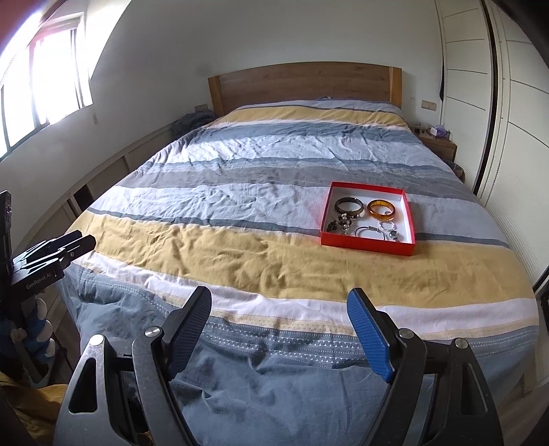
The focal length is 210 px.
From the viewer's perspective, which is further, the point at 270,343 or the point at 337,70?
the point at 337,70

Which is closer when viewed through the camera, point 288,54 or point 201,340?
point 201,340

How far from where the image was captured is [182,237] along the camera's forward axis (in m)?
0.51

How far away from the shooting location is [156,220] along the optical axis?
57.6 centimetres

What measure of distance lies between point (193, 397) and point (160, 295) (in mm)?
222

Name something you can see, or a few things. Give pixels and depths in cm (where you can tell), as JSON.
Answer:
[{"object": "bed", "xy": [240, 205], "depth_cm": 58.2}, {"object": "shallow red tray", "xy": [365, 245], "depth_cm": 40.4}, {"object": "amber bangle", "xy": [381, 208]}, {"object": "nightstand", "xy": [437, 144], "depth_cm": 131.5}, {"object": "dark bangle", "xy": [348, 204]}]

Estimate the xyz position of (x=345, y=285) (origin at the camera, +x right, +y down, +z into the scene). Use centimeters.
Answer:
(11.8, 9.2, 35.8)

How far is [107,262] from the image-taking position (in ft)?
1.47

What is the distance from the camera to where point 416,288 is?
1.051ft

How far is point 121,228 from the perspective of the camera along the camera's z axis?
564mm

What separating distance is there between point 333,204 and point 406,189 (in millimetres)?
260

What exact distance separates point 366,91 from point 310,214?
5.595ft

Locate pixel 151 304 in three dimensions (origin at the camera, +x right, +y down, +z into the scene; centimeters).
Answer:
(-24.7, 13.5, 33.7)

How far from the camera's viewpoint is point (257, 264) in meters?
0.41

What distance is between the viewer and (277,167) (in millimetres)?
751

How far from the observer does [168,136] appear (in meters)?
1.85

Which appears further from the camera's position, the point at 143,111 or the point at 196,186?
the point at 143,111

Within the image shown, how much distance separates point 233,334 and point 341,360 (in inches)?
6.72
